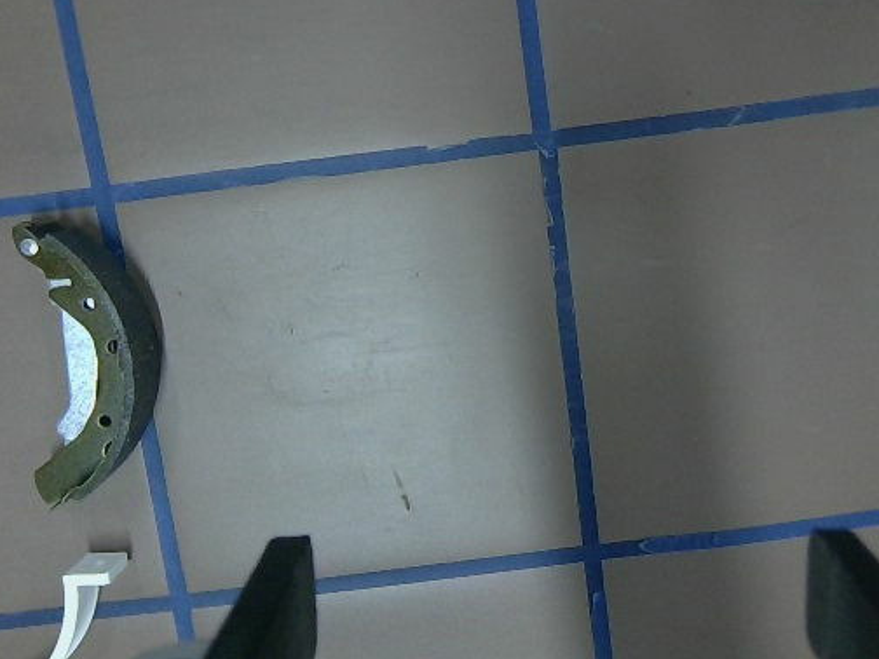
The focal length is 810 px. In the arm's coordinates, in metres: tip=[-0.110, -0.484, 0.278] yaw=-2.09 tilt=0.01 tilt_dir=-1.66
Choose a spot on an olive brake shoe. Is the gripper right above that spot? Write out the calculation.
Olive brake shoe: at (112, 360)
Where the gripper would land: (513, 307)
Error right in the picture ≈ -0.215 m
Error up in the picture ≈ -0.019 m
Picture right, in the arm's axes = (cos(yaw), sin(yaw)) = (cos(-2.09), sin(-2.09)) = (-0.496, -0.868)
Picture up, in the arm's axes = (-sin(yaw), cos(yaw)) = (0.868, -0.496)
Move = error right × picture right + error up × picture up = -0.215 × (-0.496, -0.868) + (-0.019) × (0.868, -0.496) = (0.090, 0.196) m
Goal = tip + move = (-0.110, -0.484) + (0.090, 0.196) = (-0.020, -0.288) m
Distance to move = √(0.090² + 0.196²) = 0.216 m
Lined up (within 0.02 m)? 0.216 ≥ 0.02, so no
